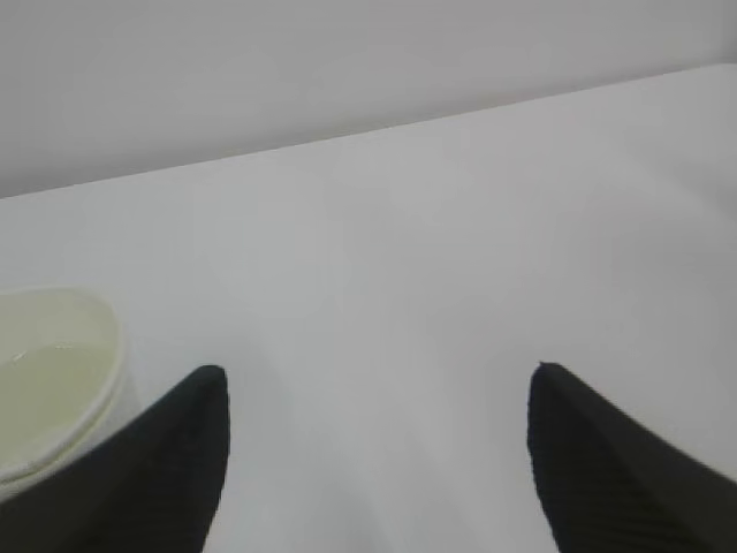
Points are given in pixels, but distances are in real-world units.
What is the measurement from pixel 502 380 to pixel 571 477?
18.8 cm

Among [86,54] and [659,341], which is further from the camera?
[86,54]

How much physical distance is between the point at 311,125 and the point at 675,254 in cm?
30.7

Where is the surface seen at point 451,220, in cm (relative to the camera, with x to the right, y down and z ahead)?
(5.8, -2.6, 39.4)

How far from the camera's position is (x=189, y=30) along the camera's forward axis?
0.409 meters

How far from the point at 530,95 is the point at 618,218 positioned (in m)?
0.241

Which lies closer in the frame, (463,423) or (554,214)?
(463,423)

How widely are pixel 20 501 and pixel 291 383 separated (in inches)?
8.14

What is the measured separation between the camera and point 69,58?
1.275 ft

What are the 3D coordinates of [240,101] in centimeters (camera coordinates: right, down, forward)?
(-10.5, -12.7, 46.3)

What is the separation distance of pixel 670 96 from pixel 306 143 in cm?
38.3

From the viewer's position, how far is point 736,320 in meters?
0.319

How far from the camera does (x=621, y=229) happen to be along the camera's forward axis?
38.8 centimetres

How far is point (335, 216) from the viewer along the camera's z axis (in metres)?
0.397

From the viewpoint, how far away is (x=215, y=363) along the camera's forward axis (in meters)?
0.284

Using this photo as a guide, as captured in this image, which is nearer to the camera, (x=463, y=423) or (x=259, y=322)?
(x=463, y=423)

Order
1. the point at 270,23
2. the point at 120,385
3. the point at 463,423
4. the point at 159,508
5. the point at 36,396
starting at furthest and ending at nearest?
1. the point at 270,23
2. the point at 463,423
3. the point at 36,396
4. the point at 120,385
5. the point at 159,508

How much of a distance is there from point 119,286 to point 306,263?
0.359 ft

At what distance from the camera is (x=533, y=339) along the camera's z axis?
0.995ft

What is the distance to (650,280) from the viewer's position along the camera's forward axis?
34.5 cm

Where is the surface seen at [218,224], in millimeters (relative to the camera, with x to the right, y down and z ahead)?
(-102, -23, 386)

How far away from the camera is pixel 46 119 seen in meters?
0.409

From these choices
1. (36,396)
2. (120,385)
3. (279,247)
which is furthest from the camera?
(279,247)
